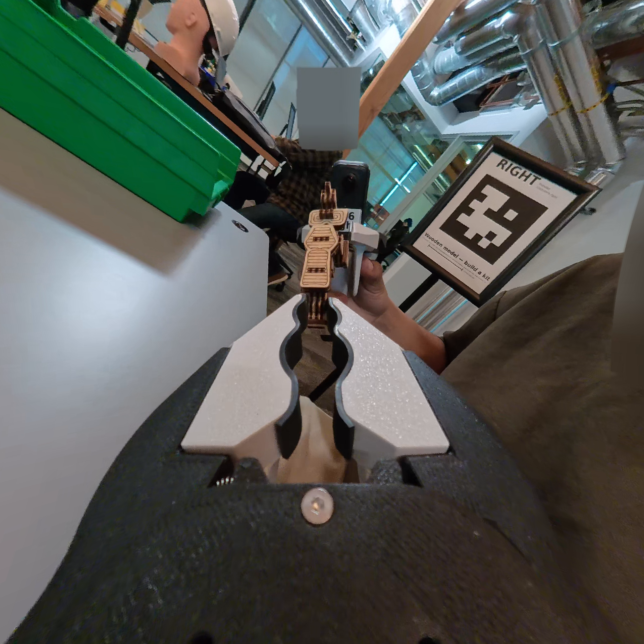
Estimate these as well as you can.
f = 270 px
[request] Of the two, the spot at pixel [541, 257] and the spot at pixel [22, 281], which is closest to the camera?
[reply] The spot at pixel [22, 281] sits closer.
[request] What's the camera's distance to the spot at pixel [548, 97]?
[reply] The camera is 209.6cm from the spot at pixel [548, 97].
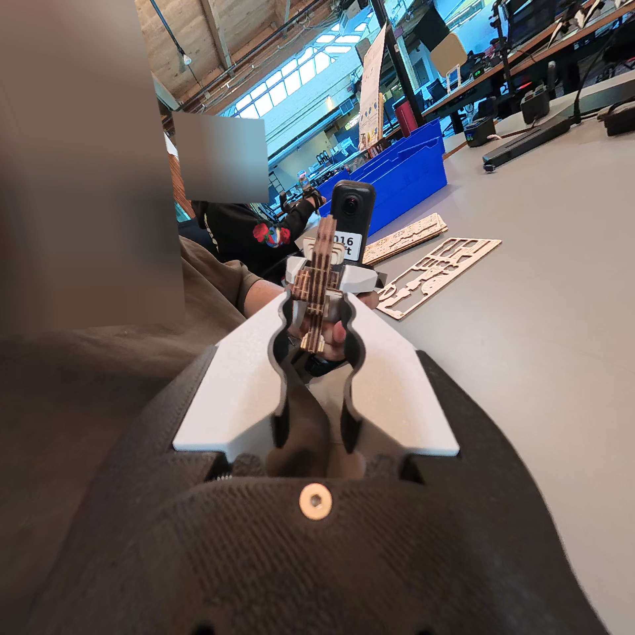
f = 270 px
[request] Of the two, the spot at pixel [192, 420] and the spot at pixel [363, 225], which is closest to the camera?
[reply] The spot at pixel [192, 420] sits closer.
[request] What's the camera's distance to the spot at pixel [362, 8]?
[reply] The camera is 472.5cm from the spot at pixel [362, 8].
